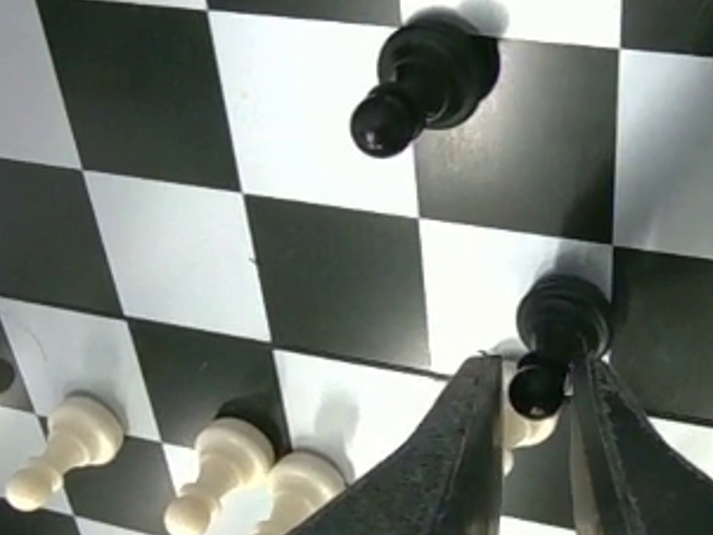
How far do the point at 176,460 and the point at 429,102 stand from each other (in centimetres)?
11.8

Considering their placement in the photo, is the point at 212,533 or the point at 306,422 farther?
the point at 212,533

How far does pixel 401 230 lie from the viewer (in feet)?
0.55

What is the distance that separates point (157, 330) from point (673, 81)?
4.47 inches

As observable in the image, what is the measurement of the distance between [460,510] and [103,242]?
12.2 cm

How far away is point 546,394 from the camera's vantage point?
145mm

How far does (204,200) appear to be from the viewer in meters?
0.18

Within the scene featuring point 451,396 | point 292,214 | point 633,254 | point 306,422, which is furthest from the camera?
point 306,422

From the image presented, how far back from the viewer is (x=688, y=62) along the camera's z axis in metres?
0.13

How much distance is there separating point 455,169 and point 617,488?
0.242 ft

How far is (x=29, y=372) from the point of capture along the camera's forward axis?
0.755 ft

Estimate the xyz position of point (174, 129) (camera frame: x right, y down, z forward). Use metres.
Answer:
(-0.029, -0.023, 0.175)

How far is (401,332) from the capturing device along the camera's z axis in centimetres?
17.9

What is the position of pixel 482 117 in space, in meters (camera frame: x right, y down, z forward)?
(0.019, -0.022, 0.149)

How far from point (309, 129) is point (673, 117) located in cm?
5.7

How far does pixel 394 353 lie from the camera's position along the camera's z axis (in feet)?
0.60

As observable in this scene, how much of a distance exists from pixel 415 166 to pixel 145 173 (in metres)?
0.05

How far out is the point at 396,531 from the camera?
86mm

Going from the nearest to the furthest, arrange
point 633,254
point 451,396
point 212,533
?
point 451,396, point 633,254, point 212,533

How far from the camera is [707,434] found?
163mm

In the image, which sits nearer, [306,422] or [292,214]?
[292,214]

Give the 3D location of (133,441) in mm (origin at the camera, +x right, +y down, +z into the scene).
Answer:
(-46, 37, 229)
